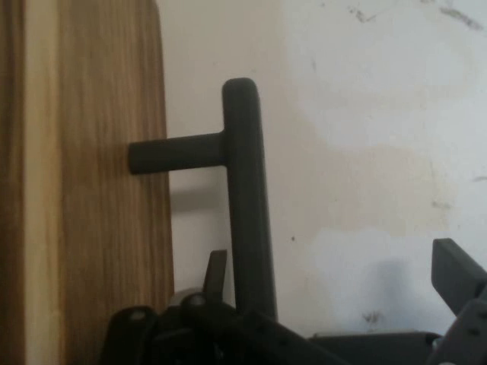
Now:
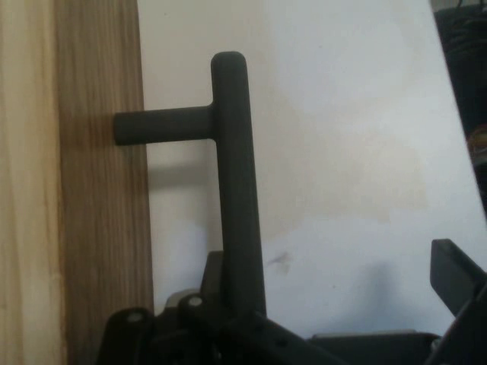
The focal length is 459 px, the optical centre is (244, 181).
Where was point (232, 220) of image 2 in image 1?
moved
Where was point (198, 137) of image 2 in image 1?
moved
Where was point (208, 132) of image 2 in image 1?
moved
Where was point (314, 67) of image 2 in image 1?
out of view
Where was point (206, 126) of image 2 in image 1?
moved
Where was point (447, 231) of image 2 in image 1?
out of view
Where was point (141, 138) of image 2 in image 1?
moved
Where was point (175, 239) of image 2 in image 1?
out of view
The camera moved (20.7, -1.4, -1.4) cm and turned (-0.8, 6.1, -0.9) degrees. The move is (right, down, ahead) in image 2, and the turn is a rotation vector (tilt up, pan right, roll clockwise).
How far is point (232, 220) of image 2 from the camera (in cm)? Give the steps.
In image 1: it moved, so can't triangulate
Estimated depth ≈ 15.6 cm
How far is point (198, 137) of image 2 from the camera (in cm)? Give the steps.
In image 1: it moved, so can't triangulate
Estimated depth ≈ 17.5 cm
